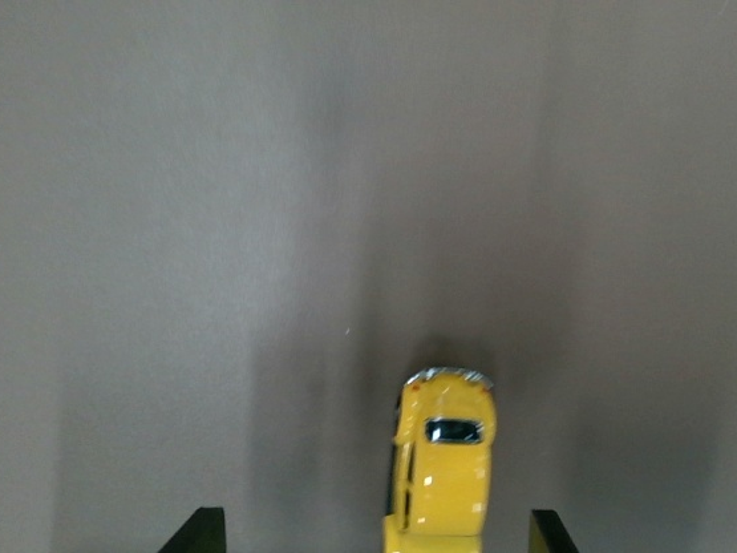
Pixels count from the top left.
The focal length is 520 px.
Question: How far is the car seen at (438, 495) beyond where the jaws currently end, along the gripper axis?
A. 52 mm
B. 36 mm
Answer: A.

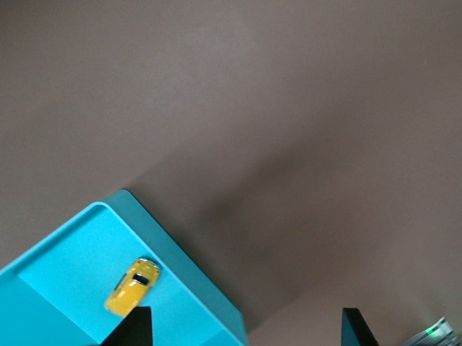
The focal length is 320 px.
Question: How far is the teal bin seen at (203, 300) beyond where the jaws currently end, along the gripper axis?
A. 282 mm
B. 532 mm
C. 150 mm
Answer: A.

